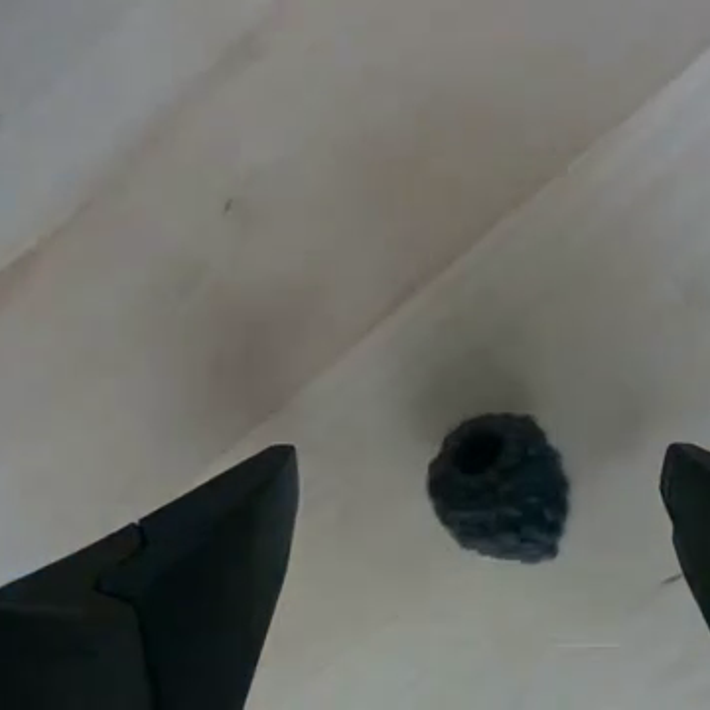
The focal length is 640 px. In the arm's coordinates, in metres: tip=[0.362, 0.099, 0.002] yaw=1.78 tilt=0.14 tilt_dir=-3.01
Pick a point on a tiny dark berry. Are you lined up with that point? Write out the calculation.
Tiny dark berry: at (497, 486)
Spot straight below the gripper: (462, 473)
Error right in the image ≈ 0.004 m
Error up in the image ≈ 0.001 m
Image right, in the arm's axes = (cos(yaw), sin(yaw)) = (cos(1.78), sin(1.78)) = (-0.208, 0.978)
Image up, in the arm's axes = (-sin(yaw), cos(yaw)) = (-0.978, -0.208)
Move = error right × image right + error up × image up = 0.004 × (-0.208, 0.978) + 0.001 × (-0.978, -0.208) = (-0.002, 0.004) m
New position = tip + move = (0.362, 0.099) + (-0.002, 0.004) = (0.360, 0.103) m
Length of the move = √((-0.002)² + 0.004²) = 0.004 m
Lined up (within 0.02 m)? 0.004 < 0.02, so yes
